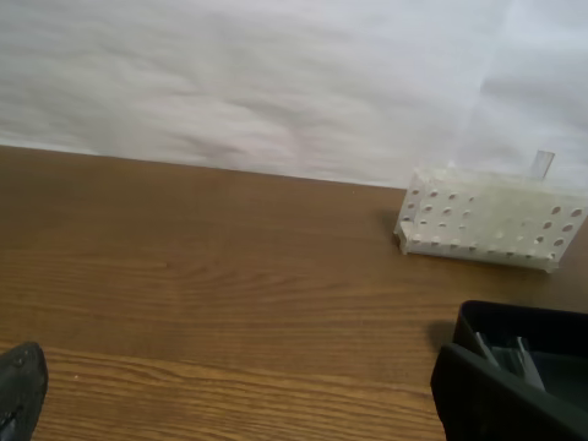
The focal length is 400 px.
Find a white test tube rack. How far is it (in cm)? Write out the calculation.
Pixel: (490, 219)
Endpoints: (406, 194), (585, 217)
Apparent size = sqrt((585 - 406)^2 + (217 - 194)^2) = 180 px
Actual size ≈ 19.1 cm
Distance from the camera = focal length * actual size / apparent size = 400 * 19.1 / 180 = 42.4 cm
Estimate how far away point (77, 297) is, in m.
0.364
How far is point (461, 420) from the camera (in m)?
0.081
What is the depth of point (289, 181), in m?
0.622
